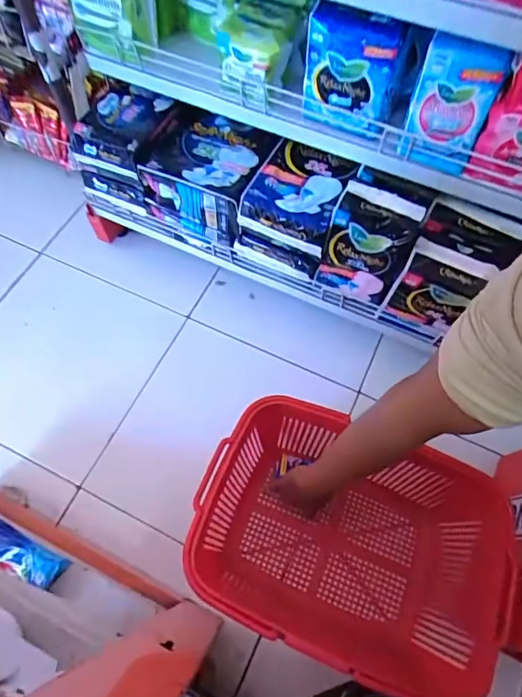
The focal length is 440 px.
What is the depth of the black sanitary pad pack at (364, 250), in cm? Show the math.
Opposite edges: (390, 192), (347, 298)
Real size: about 18.3 cm
Size in the image = sqrt((390 - 347)^2 + (298 - 192)^2) = 114 px
Depth = focal length * real size / size in the image = 440 * 18.3 / 114 = 70.6 cm
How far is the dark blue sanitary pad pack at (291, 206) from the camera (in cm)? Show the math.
Opposite edges: (312, 147), (274, 239)
Real size: about 16.1 cm
Size in the image = sqrt((312 - 274)^2 + (239 - 147)^2) = 100 px
Depth = focal length * real size / size in the image = 440 * 16.1 / 100 = 70.8 cm
